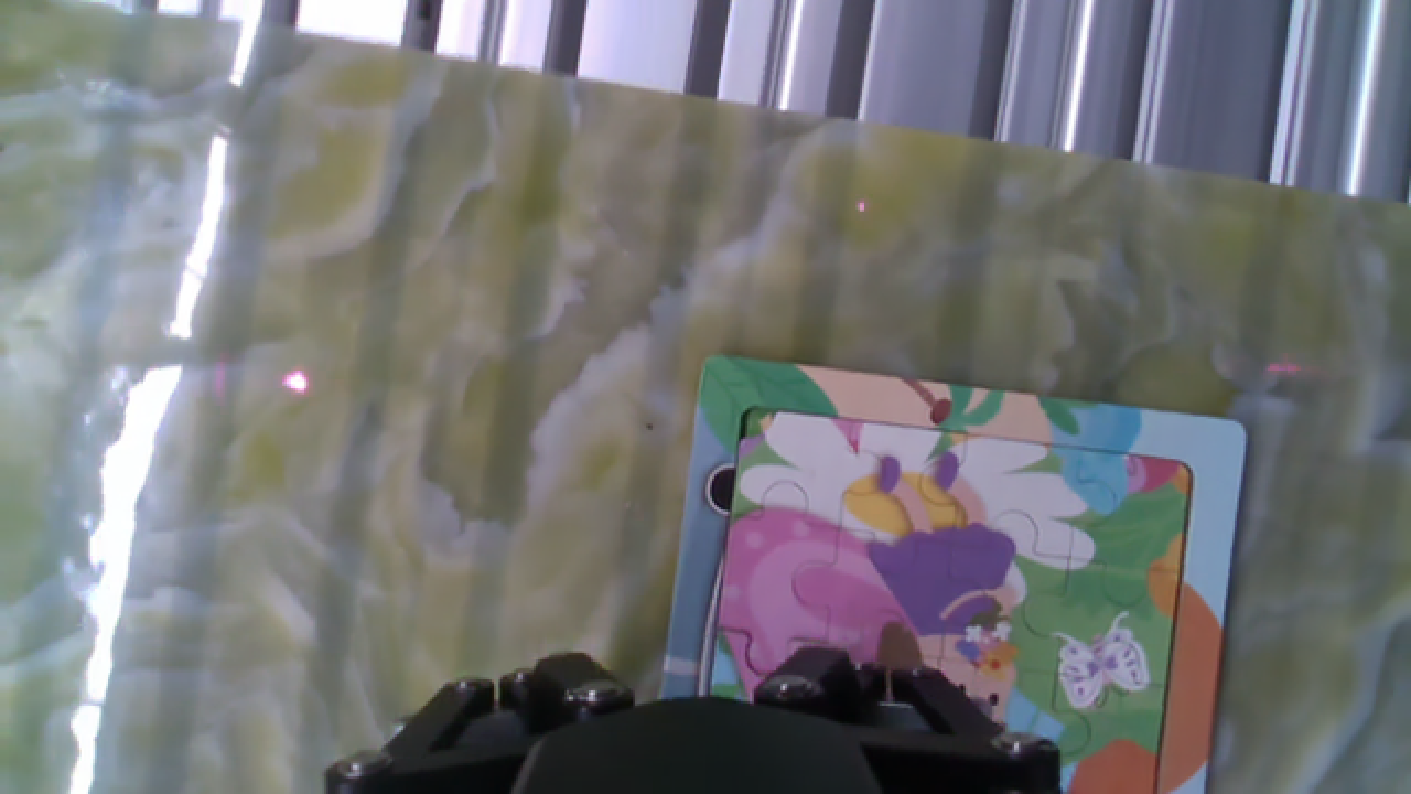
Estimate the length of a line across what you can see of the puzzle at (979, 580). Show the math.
Real size ≈ 14.6 cm
Endpoints: (684, 543), (1222, 611)
Size in the image = sqrt((1222 - 684)^2 + (611 - 543)^2) = 542 px
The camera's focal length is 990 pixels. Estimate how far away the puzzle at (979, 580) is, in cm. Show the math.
Depth = focal length * real size / size in the image = 990 * 14.6 / 542 = 26.7 cm
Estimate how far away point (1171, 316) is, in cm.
27.4
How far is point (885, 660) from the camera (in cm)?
26.8
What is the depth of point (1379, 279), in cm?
27.4
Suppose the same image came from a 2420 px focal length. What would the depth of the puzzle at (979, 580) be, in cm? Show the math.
Depth = focal length * real size / size in the image = 2420 * 14.6 / 542 = 65.2 cm
